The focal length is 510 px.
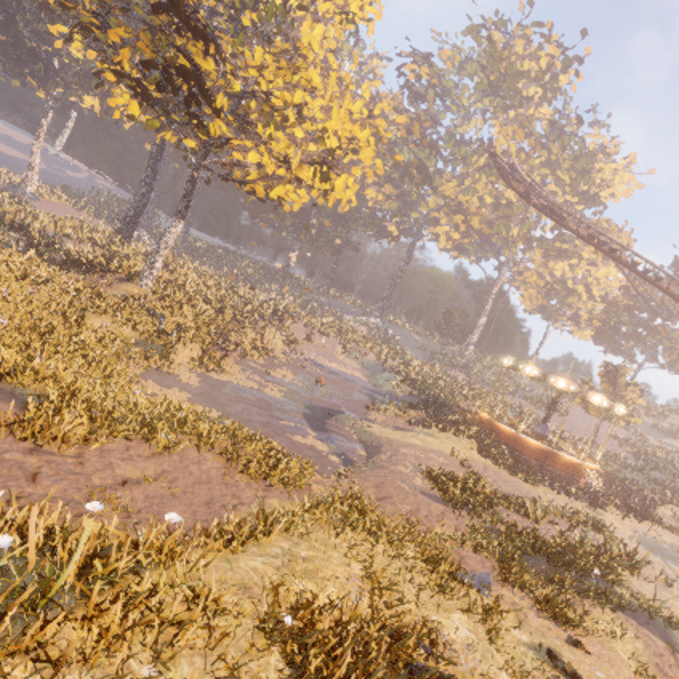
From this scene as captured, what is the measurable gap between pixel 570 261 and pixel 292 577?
229 ft

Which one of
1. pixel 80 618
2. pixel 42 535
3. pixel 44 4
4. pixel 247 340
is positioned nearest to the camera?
pixel 80 618

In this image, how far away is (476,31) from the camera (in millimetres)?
59798

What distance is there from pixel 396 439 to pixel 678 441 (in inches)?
2003

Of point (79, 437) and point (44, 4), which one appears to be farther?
point (44, 4)

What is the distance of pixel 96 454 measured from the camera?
8.74 m

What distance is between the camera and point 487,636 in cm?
753

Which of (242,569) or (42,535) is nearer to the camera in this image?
(42,535)

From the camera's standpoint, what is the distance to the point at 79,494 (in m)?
7.34

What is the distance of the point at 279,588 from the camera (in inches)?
250

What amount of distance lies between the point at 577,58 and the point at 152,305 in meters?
59.5

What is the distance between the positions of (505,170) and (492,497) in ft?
106

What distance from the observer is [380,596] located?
21.3ft

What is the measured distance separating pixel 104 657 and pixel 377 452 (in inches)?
533

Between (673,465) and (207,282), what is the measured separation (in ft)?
141

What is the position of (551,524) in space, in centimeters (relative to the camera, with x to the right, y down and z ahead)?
(712, 620, 1588)

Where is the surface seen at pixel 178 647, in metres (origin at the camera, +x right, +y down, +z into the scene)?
(-1.49, 2.93, 4.81)

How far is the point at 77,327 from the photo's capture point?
675 inches

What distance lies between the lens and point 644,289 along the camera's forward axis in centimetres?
5212

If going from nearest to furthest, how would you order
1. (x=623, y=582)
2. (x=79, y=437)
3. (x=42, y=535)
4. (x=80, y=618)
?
(x=80, y=618) < (x=42, y=535) < (x=79, y=437) < (x=623, y=582)

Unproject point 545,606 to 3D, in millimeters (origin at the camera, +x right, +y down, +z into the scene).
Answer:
(3885, 5033, 8828)

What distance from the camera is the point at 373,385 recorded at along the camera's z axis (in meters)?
37.2
